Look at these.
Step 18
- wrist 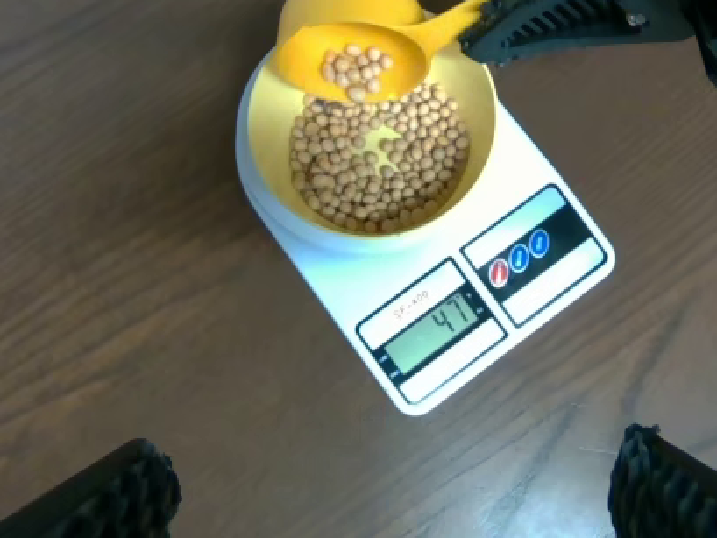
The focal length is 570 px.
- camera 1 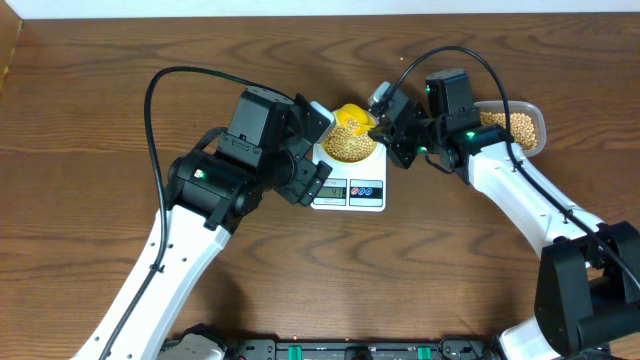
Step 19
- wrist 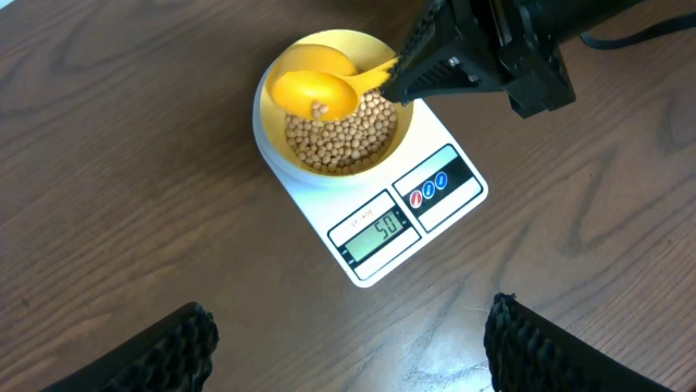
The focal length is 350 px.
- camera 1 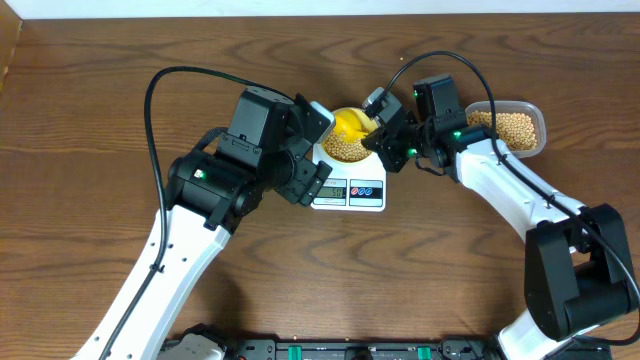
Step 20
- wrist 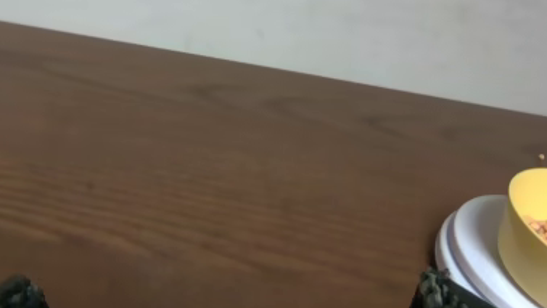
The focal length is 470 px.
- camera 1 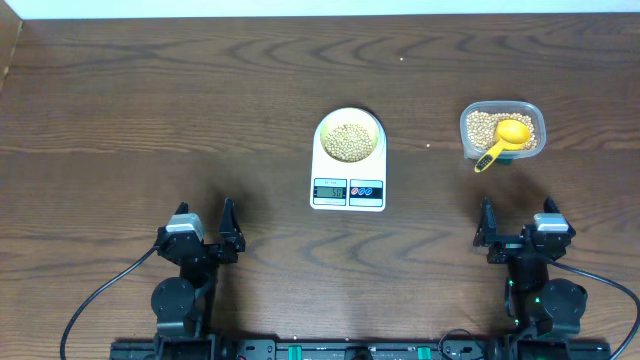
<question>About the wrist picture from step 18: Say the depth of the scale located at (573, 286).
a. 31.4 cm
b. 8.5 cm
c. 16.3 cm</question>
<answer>a</answer>
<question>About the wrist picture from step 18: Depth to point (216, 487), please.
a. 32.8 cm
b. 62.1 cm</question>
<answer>a</answer>
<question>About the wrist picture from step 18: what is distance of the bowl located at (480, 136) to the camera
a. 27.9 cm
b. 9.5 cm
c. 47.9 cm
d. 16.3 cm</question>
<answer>a</answer>
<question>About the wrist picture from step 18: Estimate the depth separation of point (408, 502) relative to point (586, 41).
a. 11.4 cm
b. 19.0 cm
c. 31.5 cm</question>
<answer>a</answer>
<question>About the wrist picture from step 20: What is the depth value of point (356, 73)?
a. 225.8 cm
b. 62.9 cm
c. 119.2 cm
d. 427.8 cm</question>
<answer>b</answer>
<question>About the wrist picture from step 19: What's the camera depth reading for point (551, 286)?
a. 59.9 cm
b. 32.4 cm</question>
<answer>b</answer>
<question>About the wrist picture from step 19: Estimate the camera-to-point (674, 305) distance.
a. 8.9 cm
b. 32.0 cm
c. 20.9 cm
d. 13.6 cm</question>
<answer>b</answer>
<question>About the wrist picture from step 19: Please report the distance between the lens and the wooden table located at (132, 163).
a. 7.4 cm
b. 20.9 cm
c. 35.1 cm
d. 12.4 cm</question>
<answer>c</answer>
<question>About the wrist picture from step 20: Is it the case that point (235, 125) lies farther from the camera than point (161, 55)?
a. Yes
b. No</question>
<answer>b</answer>
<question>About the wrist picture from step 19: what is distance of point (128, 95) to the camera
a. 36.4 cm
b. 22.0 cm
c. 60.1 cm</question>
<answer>a</answer>
